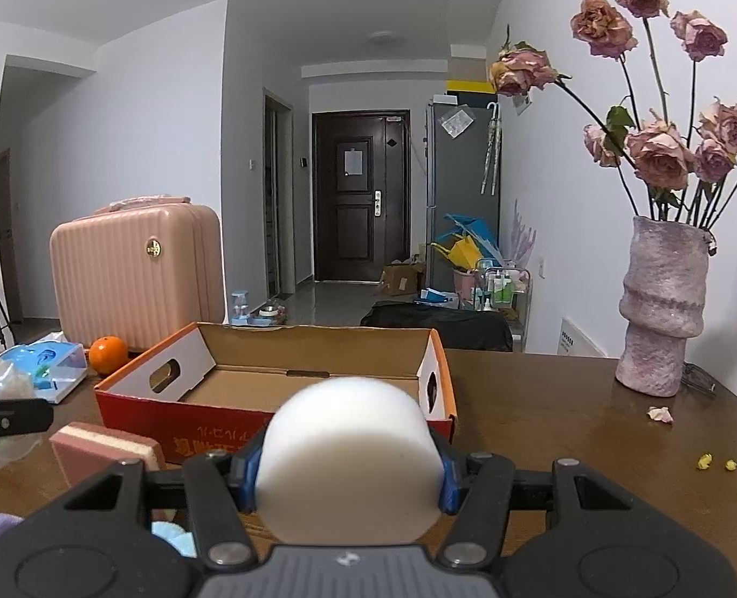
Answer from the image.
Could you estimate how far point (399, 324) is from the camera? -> Maybe 1.294 metres.
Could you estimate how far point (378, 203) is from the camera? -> Maybe 4.687 metres.
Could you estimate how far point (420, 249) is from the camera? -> Maybe 4.761 metres.
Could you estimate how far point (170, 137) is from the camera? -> Maybe 2.564 metres.
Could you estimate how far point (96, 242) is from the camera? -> Maybe 0.519 metres.
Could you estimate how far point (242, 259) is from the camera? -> Maybe 3.094 metres.
